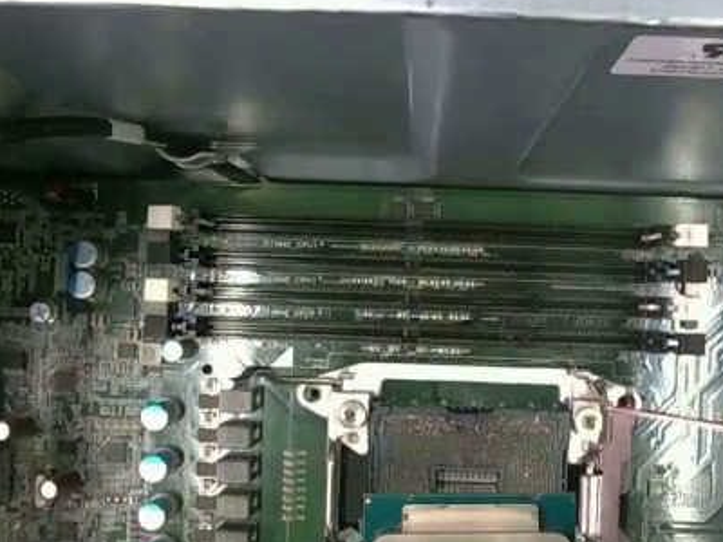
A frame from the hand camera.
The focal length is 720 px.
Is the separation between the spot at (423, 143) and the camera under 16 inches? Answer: Yep
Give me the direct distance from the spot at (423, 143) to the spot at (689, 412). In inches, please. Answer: 4.6
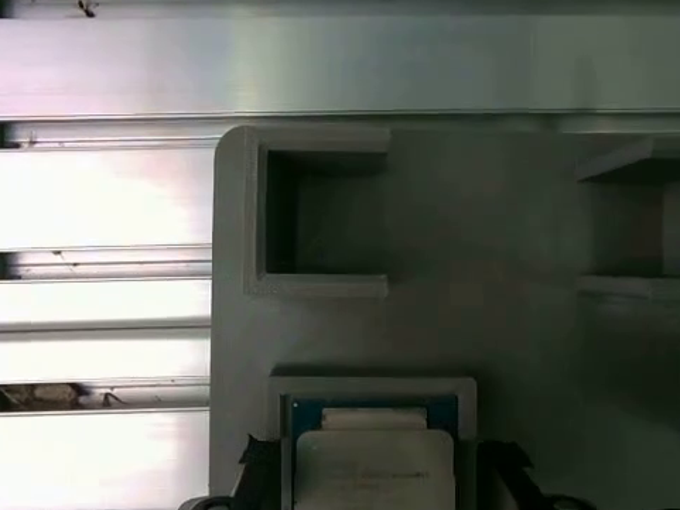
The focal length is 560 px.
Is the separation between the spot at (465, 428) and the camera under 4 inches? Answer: Nope
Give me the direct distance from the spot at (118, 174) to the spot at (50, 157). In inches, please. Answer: 0.8
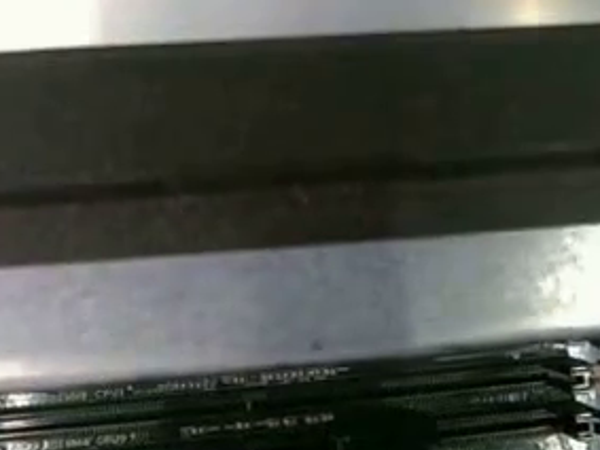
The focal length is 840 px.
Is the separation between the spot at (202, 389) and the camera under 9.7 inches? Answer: Yep
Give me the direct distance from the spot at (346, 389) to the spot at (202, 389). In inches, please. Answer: 1.3
